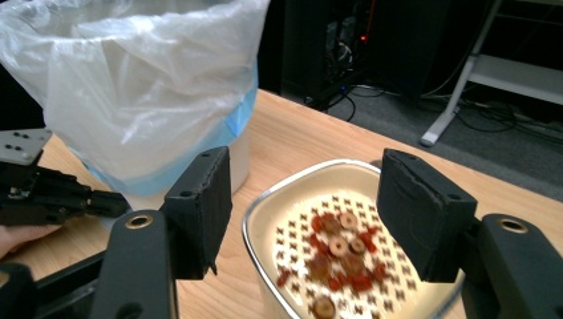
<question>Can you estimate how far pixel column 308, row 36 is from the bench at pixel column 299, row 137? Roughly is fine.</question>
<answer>47 inches</answer>
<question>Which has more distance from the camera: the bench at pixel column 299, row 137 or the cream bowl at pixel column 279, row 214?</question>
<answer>The bench</answer>
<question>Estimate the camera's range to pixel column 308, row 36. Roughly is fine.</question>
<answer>61 inches</answer>
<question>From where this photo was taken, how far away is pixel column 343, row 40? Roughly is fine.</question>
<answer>72 inches</answer>
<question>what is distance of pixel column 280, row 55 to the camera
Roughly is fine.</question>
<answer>62 inches</answer>
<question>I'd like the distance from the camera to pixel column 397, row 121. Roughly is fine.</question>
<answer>68 inches</answer>
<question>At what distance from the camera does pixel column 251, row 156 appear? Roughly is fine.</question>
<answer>19 inches</answer>
